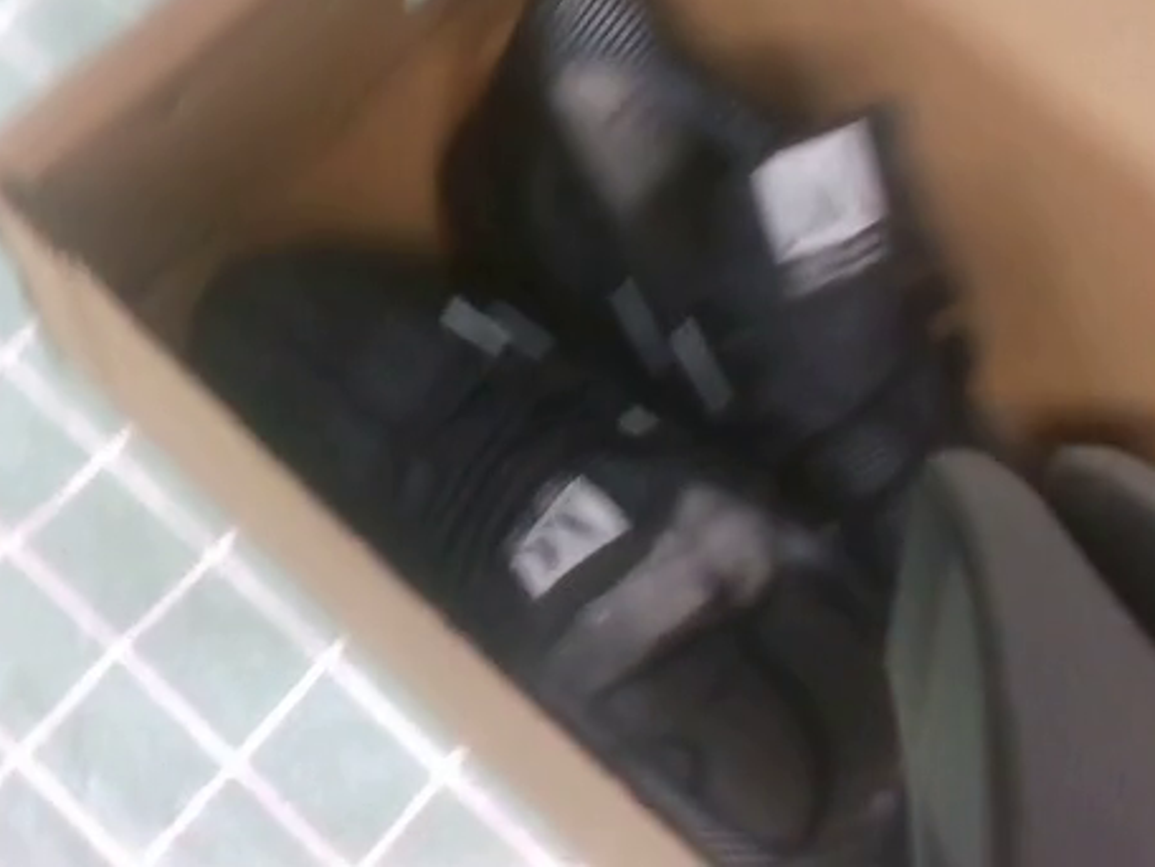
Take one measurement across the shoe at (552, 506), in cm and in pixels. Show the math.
Real span ~ 23.1 cm
Edge pixels: (278, 254), (894, 819)
Span in pixels = sqrt((894 - 278)**2 + (819 - 254)**2) = 836 px
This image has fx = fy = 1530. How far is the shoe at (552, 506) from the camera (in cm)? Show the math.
Distance = focal length * real span / span in pixels = 1530 * 23.1 / 836 = 42.3 cm
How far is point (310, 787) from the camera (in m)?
0.465
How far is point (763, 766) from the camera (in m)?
0.360
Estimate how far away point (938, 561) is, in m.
0.111
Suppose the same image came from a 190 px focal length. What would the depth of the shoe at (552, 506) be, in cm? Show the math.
Distance = focal length * real span / span in pixels = 190 * 23.1 / 836 = 5.2 cm
